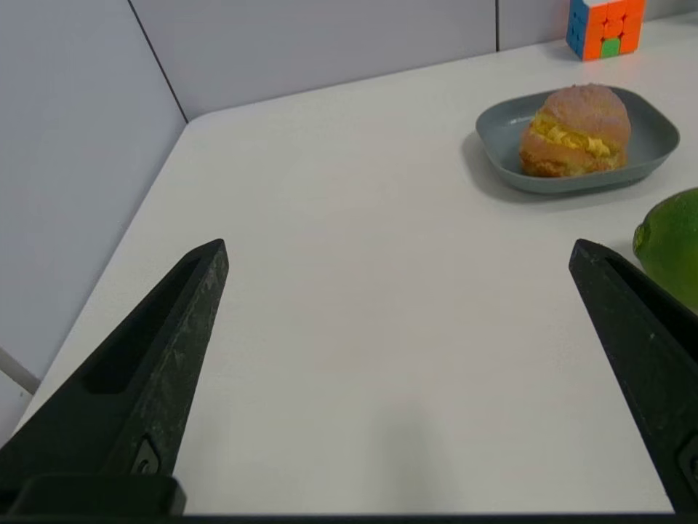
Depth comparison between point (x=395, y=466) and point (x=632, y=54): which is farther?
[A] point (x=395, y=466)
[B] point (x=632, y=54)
[B]
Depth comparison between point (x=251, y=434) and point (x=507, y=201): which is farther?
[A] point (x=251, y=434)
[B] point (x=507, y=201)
[B]
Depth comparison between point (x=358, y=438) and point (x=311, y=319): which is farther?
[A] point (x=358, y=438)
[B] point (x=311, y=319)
[B]
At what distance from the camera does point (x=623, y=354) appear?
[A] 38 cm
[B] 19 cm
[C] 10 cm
[C]
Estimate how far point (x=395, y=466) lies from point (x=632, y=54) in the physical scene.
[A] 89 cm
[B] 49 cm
[B]
